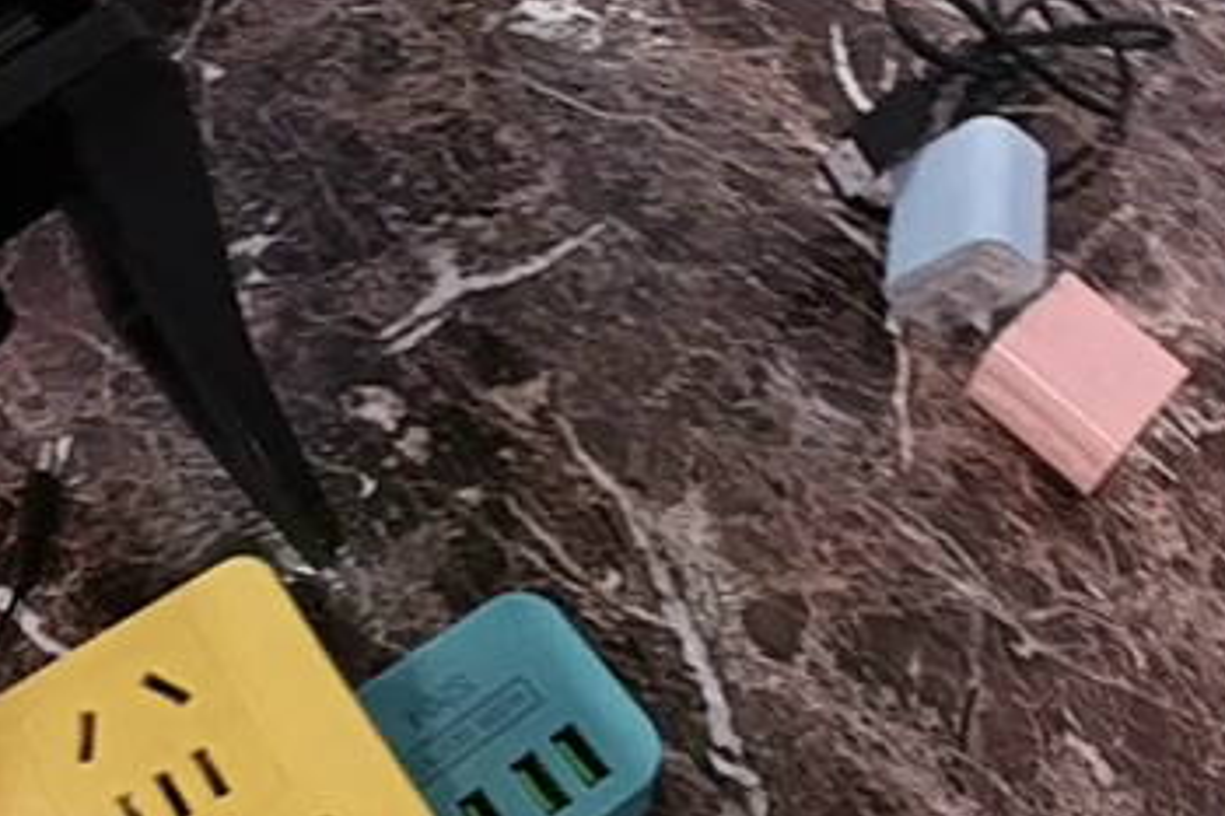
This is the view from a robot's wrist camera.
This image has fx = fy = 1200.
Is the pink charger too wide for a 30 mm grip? Yes
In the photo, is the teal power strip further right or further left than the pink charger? Left
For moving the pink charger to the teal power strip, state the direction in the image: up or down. Down
